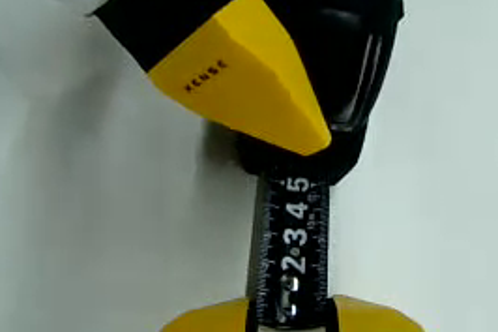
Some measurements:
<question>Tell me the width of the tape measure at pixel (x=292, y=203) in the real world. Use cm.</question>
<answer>around 2.2 cm</answer>
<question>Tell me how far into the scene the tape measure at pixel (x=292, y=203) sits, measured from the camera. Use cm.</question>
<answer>around 12.8 cm</answer>
